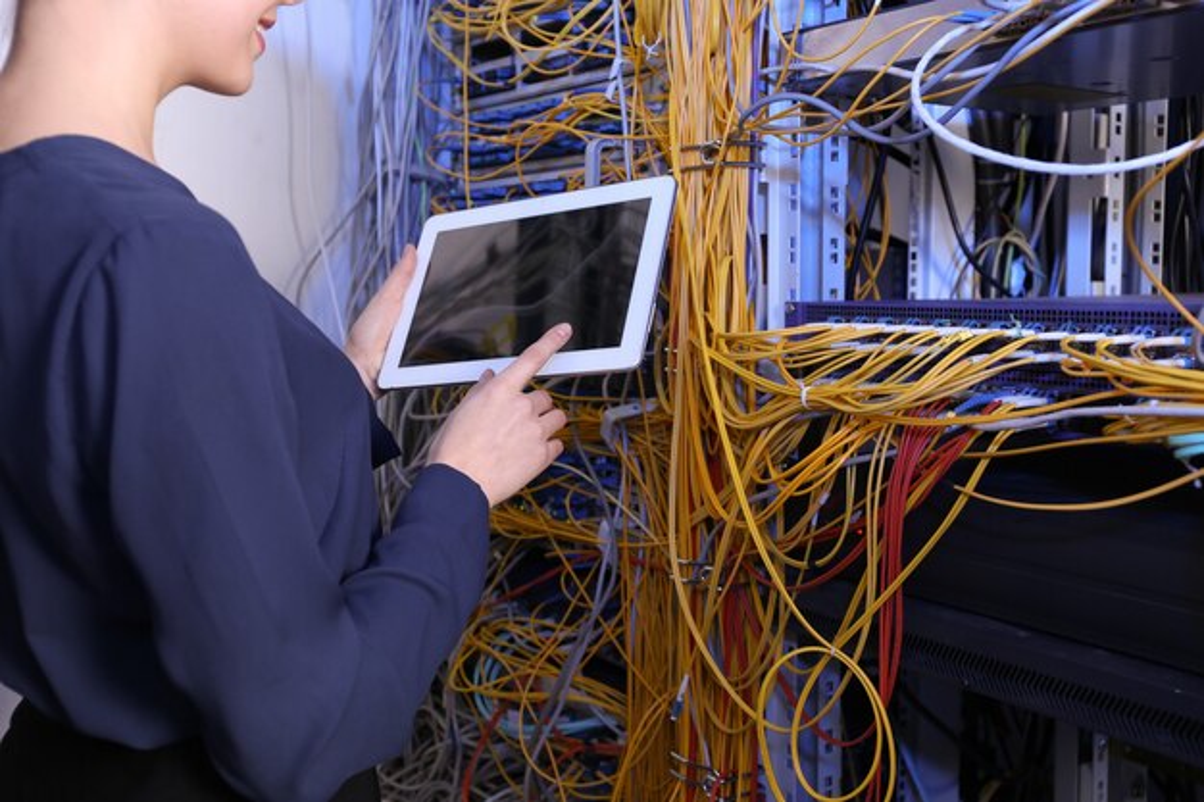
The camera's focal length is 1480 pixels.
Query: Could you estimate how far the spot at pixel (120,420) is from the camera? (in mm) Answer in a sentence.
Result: Looking through the camera, the spot at pixel (120,420) is about 902 mm away.
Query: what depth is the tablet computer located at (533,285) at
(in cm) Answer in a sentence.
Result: From where the picture was taken, the tablet computer located at (533,285) is about 136.8 cm away.
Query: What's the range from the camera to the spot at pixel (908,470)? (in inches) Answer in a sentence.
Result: The range from the camera to the spot at pixel (908,470) is 47.6 in.
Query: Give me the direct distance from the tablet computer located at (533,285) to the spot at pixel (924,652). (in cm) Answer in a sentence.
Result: As the crow flies, the tablet computer located at (533,285) to the spot at pixel (924,652) is 47.8 cm.
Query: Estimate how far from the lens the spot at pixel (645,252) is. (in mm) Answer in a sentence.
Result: The spot at pixel (645,252) lies at roughly 1269 mm from the camera.
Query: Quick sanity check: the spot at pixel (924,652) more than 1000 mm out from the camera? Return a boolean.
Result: True
